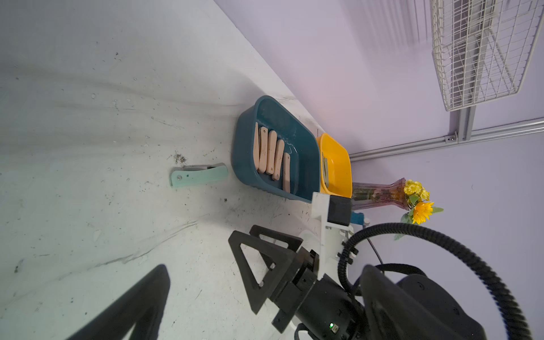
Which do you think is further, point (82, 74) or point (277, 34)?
point (277, 34)

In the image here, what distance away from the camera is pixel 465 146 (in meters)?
0.665

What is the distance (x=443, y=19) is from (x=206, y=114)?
47.1 centimetres

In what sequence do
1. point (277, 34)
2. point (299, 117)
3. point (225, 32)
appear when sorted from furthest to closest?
point (299, 117) → point (277, 34) → point (225, 32)

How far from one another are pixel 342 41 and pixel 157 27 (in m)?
0.376

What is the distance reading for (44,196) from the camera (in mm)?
175

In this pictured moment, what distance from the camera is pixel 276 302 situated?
191 millimetres

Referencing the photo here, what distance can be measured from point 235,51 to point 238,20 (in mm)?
76

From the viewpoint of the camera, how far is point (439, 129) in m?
0.668

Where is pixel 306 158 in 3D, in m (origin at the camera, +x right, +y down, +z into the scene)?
(0.104, -0.023, 0.506)

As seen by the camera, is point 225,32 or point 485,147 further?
point 485,147

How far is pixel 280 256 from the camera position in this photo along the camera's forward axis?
0.197 m

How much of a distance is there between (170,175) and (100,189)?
75 millimetres

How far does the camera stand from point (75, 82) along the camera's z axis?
7.98 inches

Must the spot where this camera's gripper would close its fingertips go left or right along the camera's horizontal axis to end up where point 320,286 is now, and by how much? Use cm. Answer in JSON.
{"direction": "right", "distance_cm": 5.7}

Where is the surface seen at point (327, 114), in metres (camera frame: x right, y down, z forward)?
(0.206, -0.171, 0.663)

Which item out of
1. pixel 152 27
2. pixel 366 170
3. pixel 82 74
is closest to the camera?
pixel 82 74

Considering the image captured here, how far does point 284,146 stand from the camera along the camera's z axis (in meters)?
0.487

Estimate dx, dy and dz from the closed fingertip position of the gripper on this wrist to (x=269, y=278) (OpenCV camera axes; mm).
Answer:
(2, 57, 101)

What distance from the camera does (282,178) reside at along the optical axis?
0.462 metres

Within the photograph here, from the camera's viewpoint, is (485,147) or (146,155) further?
(485,147)

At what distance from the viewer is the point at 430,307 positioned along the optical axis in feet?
0.517

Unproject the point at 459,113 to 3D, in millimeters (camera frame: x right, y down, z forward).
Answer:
(586, -154, 582)

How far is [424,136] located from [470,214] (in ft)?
0.907

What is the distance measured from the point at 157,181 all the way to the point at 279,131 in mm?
290

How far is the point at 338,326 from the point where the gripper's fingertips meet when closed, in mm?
154

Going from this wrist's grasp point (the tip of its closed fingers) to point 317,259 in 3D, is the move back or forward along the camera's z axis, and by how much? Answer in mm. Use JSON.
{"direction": "forward", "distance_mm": 125}
